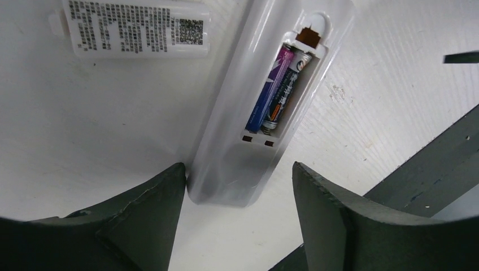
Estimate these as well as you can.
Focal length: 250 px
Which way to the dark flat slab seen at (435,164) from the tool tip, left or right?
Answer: right
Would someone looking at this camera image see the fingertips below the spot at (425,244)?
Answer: no
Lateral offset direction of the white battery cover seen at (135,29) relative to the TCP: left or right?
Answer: left
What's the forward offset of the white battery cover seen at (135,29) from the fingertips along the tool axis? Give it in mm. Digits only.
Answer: 22
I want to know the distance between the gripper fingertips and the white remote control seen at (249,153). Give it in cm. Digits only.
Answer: 2
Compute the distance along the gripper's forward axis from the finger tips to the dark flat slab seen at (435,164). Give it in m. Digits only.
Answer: 0.05
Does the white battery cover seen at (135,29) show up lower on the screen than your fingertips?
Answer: no
